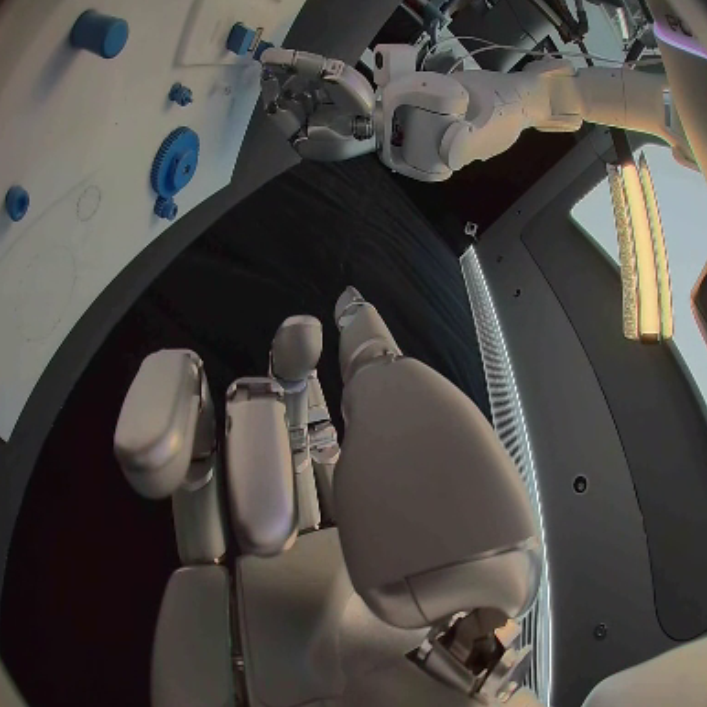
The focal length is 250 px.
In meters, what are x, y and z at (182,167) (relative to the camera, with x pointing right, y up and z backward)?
(-0.167, 0.149, -0.186)

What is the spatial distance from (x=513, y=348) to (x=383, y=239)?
3.928ft

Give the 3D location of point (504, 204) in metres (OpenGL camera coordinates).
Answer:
(1.753, 1.448, -2.418)

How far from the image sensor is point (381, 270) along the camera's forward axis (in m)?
1.37

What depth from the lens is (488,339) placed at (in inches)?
77.28

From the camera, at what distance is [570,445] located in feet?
3.41

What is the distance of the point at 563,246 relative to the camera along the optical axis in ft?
5.10

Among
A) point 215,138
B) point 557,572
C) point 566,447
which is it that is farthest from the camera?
point 566,447

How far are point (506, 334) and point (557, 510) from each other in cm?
119.1

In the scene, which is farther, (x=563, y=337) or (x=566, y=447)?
(x=563, y=337)

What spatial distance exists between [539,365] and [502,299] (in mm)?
740

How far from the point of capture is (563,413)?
3.789 ft

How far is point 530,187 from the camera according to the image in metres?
2.17

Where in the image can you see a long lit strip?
(640,244)

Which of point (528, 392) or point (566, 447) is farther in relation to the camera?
point (528, 392)

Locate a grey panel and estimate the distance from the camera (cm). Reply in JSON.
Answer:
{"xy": [572, 473], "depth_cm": 96.8}

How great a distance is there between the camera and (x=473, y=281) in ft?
8.16

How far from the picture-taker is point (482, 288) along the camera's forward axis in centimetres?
231.8

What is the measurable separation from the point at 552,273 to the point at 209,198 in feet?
7.33
